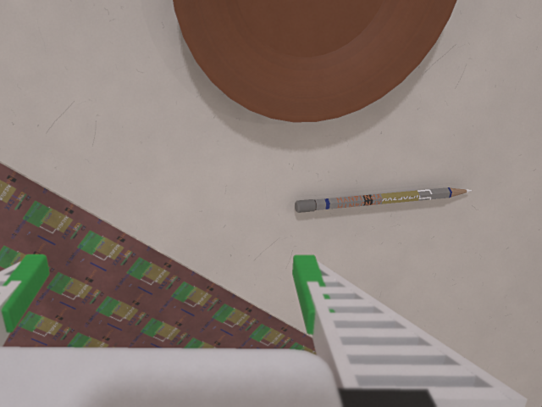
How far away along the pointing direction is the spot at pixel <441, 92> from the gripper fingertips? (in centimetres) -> 16.3 cm along the approach axis.
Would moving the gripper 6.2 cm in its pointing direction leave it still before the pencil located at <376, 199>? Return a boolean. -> true
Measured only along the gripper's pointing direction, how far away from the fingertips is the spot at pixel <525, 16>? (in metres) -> Roughly 0.170 m ahead of the tips.
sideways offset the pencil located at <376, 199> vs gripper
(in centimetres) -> 12.5 cm right or so.
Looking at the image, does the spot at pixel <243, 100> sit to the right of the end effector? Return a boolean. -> true
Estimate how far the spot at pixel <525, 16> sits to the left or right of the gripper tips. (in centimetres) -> Roughly 20.3 cm right for the spot at pixel <525, 16>.
